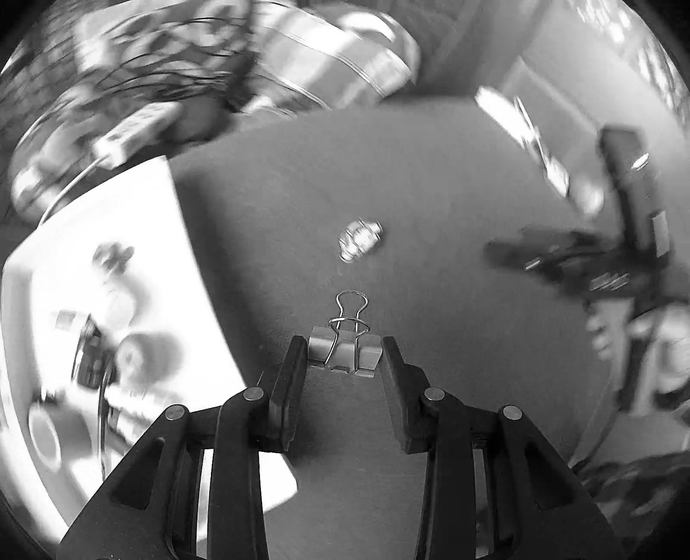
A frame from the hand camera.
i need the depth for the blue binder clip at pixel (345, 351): Approximately 0.109 meters.
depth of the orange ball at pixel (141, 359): Approximately 0.139 meters.
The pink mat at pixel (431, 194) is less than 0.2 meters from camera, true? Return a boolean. False
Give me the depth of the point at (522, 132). Approximately 0.385 meters.
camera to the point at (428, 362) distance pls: Approximately 0.211 meters.
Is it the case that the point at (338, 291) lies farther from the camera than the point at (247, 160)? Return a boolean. False
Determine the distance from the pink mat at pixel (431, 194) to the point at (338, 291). Approximately 0.166 meters.
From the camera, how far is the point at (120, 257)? Approximately 0.184 meters.
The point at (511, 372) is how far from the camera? Approximately 0.220 meters.
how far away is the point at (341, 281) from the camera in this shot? Approximately 0.223 meters.
